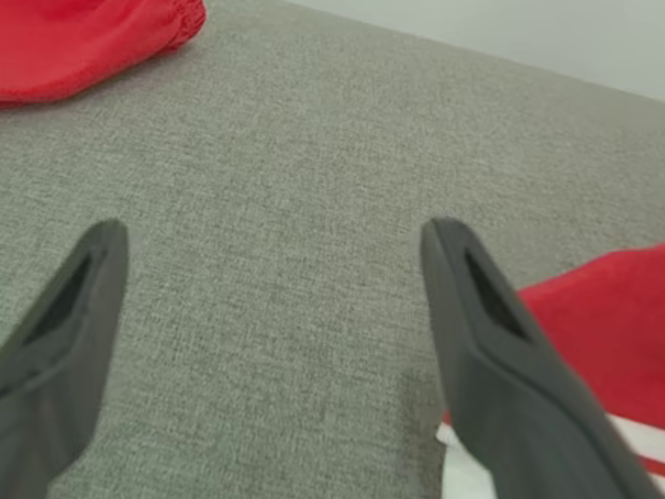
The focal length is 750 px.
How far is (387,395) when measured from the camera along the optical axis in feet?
0.695

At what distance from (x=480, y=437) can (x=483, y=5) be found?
56.7 centimetres

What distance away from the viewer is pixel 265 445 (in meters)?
0.193

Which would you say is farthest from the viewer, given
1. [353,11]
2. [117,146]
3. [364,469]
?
[353,11]

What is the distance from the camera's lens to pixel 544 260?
0.889 ft

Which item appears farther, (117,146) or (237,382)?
(117,146)

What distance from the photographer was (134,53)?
0.961 feet

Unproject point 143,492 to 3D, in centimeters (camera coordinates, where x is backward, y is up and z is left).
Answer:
(-17.7, -5.7, 4.5)

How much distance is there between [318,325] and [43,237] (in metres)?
0.088

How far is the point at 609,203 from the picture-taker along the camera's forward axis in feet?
1.030

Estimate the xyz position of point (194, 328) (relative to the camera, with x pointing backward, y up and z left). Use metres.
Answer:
(-0.211, -0.022, 0.039)

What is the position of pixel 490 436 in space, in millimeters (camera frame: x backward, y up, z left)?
(-82, -19, -16)

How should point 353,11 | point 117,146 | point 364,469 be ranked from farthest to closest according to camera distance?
point 353,11, point 117,146, point 364,469

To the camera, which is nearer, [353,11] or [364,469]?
[364,469]

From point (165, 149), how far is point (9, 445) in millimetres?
204

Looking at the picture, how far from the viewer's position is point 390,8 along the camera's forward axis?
1.969 feet

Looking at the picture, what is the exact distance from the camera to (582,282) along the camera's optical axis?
20.5 centimetres

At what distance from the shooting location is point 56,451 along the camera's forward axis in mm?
83

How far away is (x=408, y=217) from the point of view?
0.884ft

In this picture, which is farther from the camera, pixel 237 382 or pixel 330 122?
pixel 330 122

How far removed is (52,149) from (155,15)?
3.20 inches

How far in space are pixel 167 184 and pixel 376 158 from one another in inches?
3.43

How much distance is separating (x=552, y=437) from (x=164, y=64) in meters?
0.280
